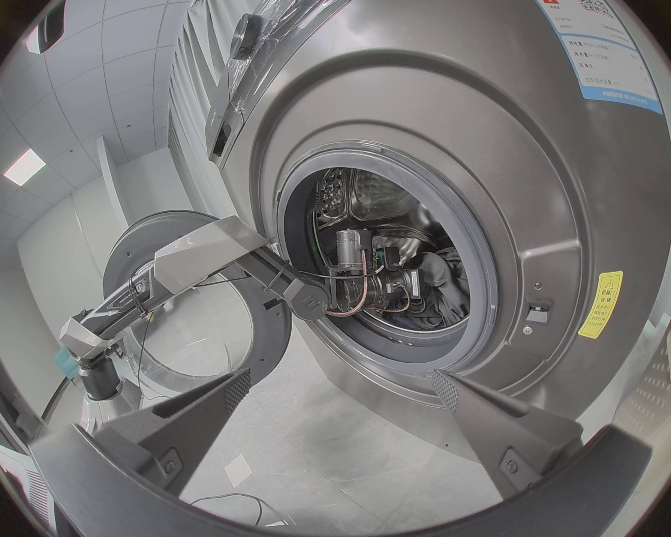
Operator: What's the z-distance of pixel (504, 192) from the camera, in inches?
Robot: 3.8in from the camera.
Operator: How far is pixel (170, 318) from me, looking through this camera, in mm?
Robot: Looks like 332mm.
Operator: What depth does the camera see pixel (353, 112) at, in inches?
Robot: About 5.4in from the camera.
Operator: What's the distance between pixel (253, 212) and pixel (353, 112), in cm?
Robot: Close to 27.6cm.
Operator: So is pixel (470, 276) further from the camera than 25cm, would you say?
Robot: No.
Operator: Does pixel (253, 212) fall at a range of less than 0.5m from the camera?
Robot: Yes.
